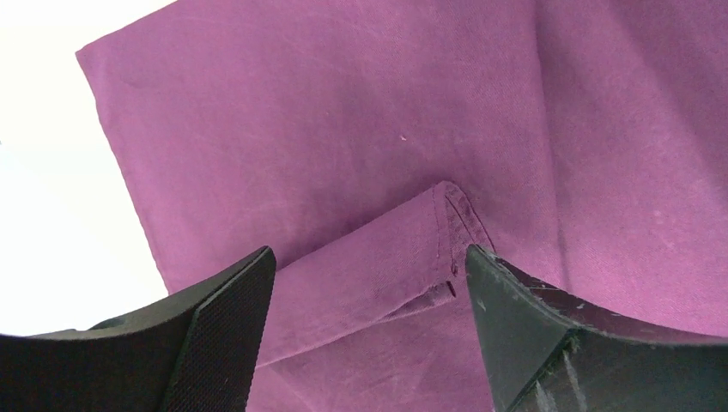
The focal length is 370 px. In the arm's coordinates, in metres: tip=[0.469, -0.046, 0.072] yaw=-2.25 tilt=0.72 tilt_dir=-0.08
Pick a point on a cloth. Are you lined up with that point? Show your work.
Cloth: at (292, 111)
Where the gripper would land if it went straight down: (385, 241)
Error right in the image ≈ -0.066 m
Error up in the image ≈ 0.053 m
Image right, in the arm's axes = (cos(yaw), sin(yaw)) = (cos(-2.25), sin(-2.25)) = (-0.628, -0.778)
Image up, in the arm's axes = (-sin(yaw), cos(yaw)) = (0.778, -0.628)
Move = error right * image right + error up * image up = -0.066 * (-0.628, -0.778) + 0.053 * (0.778, -0.628) = (0.083, 0.018) m
New position = tip + move = (0.469, -0.046) + (0.083, 0.018) = (0.552, -0.028) m
Length of the move = sqrt(0.083^2 + 0.018^2) = 0.085 m
Lined up (within 0.02 m)? 0.085 >= 0.02, so no
